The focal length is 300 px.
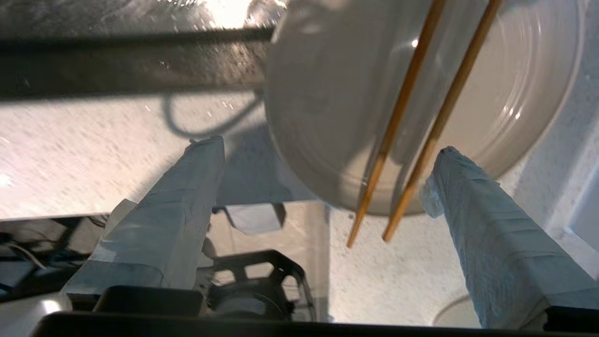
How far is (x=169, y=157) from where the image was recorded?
22.9 cm

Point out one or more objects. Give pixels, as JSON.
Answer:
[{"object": "plate", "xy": [328, 93]}]

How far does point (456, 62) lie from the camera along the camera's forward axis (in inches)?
7.97

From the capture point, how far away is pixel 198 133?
0.222m

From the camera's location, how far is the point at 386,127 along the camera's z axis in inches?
8.76

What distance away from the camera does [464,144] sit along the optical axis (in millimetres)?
228

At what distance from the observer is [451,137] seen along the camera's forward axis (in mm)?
226

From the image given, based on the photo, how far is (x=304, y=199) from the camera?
254 mm
